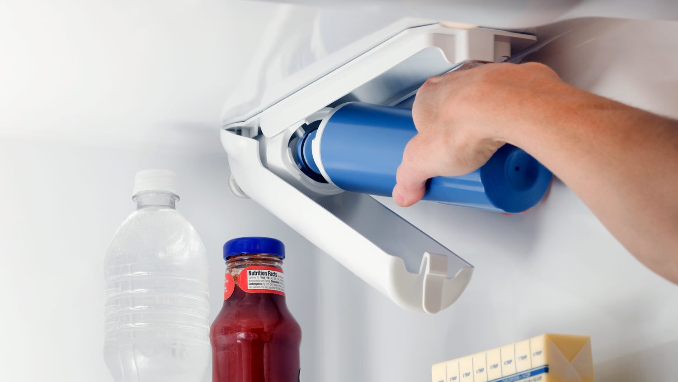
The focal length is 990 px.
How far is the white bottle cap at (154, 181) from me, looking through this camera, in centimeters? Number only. 78.4
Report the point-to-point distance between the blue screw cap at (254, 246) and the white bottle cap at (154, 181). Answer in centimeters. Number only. 9.7
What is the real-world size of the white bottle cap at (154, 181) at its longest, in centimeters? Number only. 3.3
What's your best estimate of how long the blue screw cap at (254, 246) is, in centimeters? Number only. 4.7
